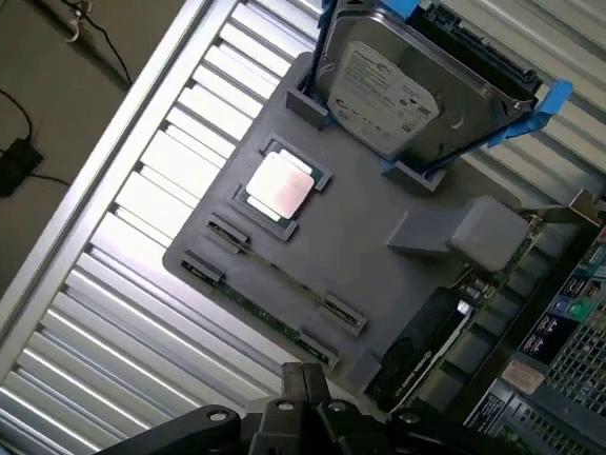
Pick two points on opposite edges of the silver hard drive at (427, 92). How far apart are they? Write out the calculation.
Real size ≈ 9.8 cm
Endpoints: (331, 21), (487, 136)
Size in the image = √((487 - 331)² + (136 - 21)²) = 194 px
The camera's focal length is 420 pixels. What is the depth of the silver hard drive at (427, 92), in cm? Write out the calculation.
Distance from the camera = focal length × real size / size in the image = 420 × 9.8 / 194 = 21.2 cm
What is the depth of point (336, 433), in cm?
9.6
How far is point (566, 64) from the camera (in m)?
0.330
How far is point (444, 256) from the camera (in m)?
0.229
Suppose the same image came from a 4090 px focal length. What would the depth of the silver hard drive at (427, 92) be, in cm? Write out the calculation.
Distance from the camera = focal length × real size / size in the image = 4090 × 9.8 / 194 = 206.6 cm
